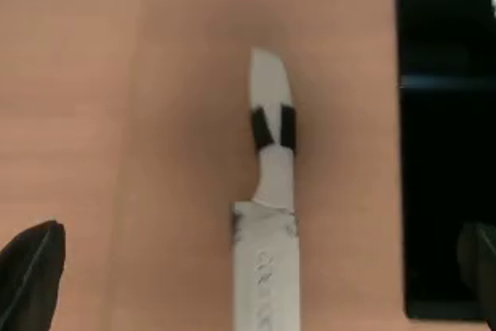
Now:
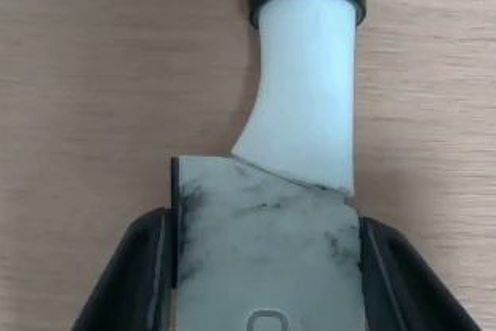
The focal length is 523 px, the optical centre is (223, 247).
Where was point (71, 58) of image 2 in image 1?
[194, 169]
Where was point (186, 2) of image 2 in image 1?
[238, 148]
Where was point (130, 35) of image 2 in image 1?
[216, 160]
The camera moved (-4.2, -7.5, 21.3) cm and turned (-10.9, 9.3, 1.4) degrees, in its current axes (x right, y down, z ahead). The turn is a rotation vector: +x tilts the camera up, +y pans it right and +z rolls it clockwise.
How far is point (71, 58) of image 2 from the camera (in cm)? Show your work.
Match in image 1: (194, 169)
Lens distortion: small
With the camera's turn undone = (194, 169) rotated by (10.9, -9.3, -1.4) degrees = (100, 61)
Disparity in x = 100 - 71 = 29 px
Pixels from centre = 100 - 223 = -123 px
Depth = (focal length * move right - pixels from centre * move ahead) / disparity = (523 * (-4.2) - (-123) * 21.3) / 29 = (-2196.6 - (-2619.9)) / 29 = 423.3 / 29 = 14.6 cm
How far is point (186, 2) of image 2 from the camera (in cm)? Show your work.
Match in image 1: (238, 148)
Lens distortion: small
With the camera's turn undone = (238, 148) rotated by (10.9, -9.3, -1.4) degrees = (147, 39)
Disparity in x = 147 - 186 = -39 px
Pixels from centre = 147 - 223 = -76 px
Depth = (focal length * move right - pixels from centre * move ahead) / disparity = (523 * (-4.2) - (-76) * 21.3) / (-39) = (-2196.6 - (-1618.8)) / (-39) = -577.8 / (-39) = 14.8 cm
